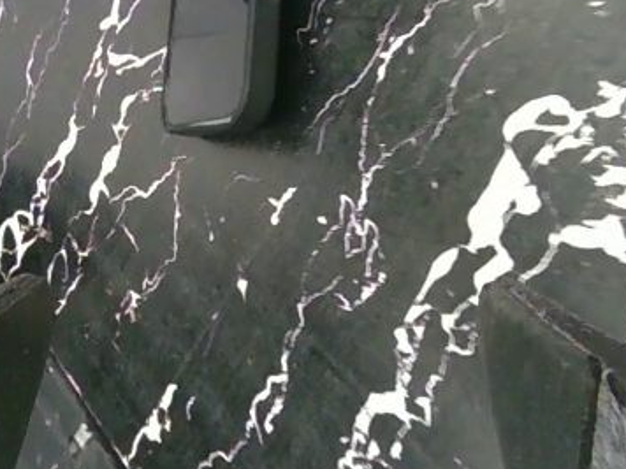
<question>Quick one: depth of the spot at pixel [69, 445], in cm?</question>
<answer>around 34.3 centimetres</answer>
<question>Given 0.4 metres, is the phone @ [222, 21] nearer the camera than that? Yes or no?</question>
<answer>yes</answer>
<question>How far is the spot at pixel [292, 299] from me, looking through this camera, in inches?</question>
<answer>around 10.7 inches</answer>
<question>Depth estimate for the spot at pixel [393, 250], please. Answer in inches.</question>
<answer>around 9.8 inches</answer>
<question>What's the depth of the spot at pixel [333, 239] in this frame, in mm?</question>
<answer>around 263 millimetres</answer>
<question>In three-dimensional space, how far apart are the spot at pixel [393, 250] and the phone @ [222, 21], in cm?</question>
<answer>around 10.1 centimetres</answer>
